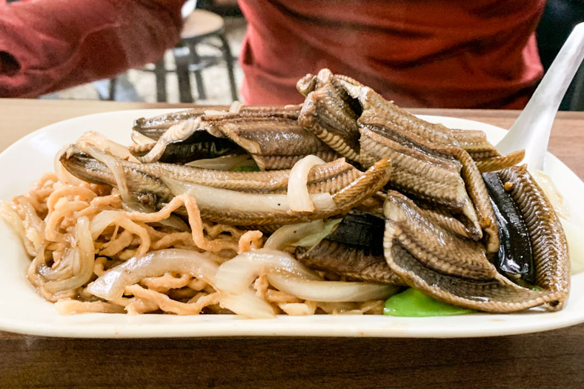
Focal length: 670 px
In three-dimensional space, how far apart are the sliced onion at pixel column 284, row 281 and the stir-fried eel slice at pixel column 227, row 198?
=> It's about 1.3 inches.
Okay, and how long is the stir-fried eel slice at pixel column 227, row 198?
=> 4.2 inches end to end.
please estimate depth for the stir-fried eel slice at pixel column 227, row 198
=> Somewhere near 9.0 inches.
